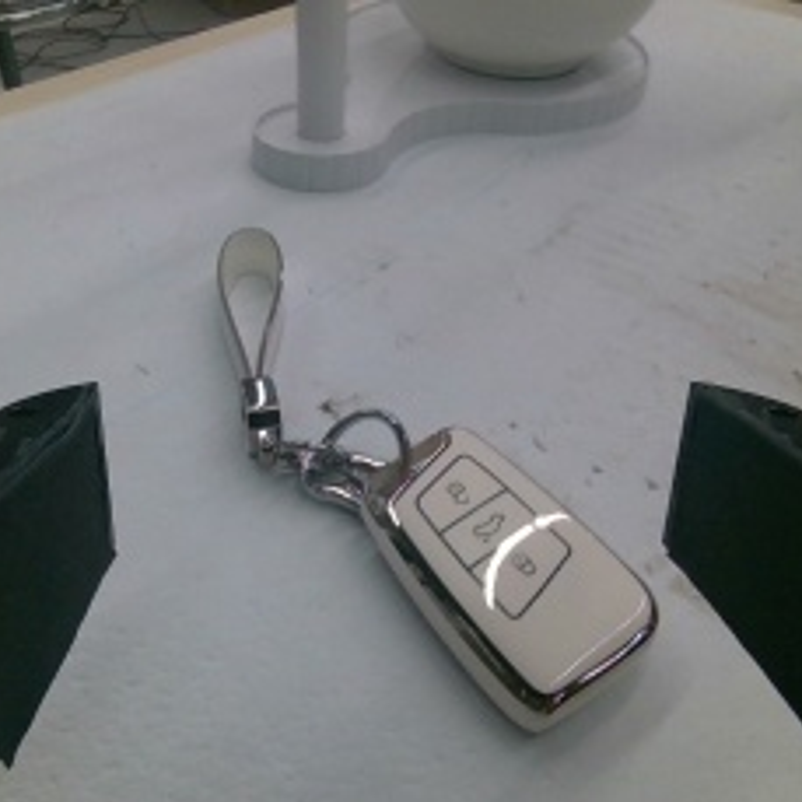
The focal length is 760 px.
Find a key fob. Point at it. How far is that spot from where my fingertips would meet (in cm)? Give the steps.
Where the fingertips would meet: pixel (391, 463), depth: about 11.2 cm
Key fob: pixel (541, 611), depth: about 14.9 cm
Ahead = object depth - fingertip depth = 14.9 - 11.2 = 3.7 cm
Right of the fingertips: about 3.3 cm
Down from the fingertips: about 3.1 cm
Total distance = sqrt(ahead^2 + right^2 + down^2) = sqrt(3.7^2 + 3.3^2 + 3.1^2) = 5.8 cm
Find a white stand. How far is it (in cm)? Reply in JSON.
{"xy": [330, 141], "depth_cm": 31.1}
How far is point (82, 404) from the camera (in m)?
0.10
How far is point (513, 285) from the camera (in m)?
0.26
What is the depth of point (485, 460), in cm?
17.6
